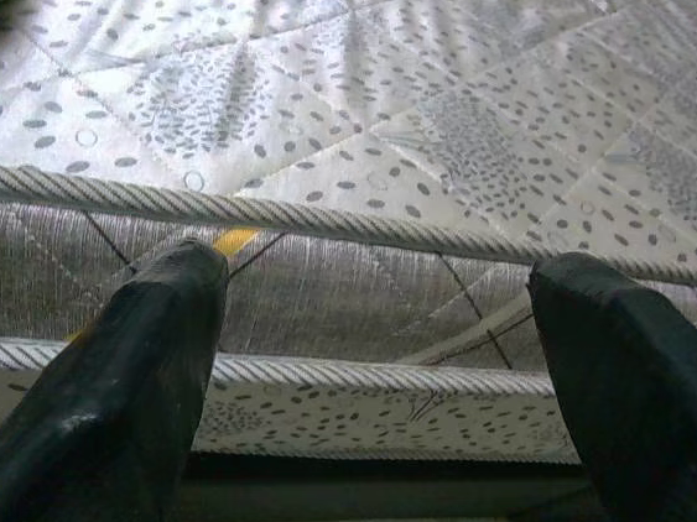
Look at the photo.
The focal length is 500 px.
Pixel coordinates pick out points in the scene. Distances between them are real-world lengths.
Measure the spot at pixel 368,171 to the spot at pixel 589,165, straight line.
Around 156 mm.

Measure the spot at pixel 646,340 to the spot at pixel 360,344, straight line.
Around 178 mm.

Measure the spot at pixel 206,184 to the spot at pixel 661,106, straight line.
Around 377 mm.

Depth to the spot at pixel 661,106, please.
Around 406 mm.

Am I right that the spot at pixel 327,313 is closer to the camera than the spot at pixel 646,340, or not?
No.

